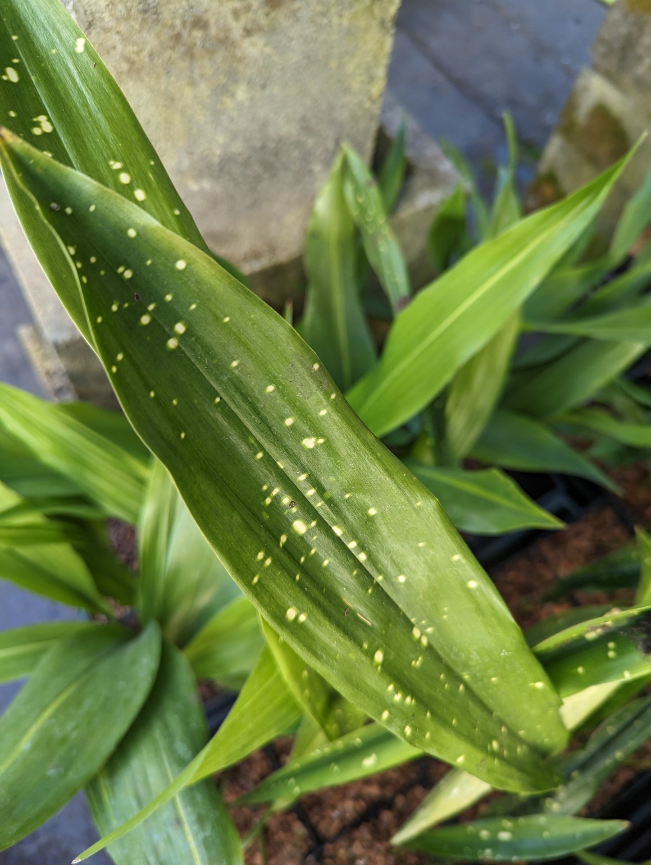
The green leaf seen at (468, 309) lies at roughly 49.1 cm from the camera.
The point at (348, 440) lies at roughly 33.4 cm from the camera.
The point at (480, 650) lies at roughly 37.4 cm from the camera.
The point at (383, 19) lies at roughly 53.0 cm from the camera.
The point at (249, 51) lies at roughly 50.5 cm from the camera.
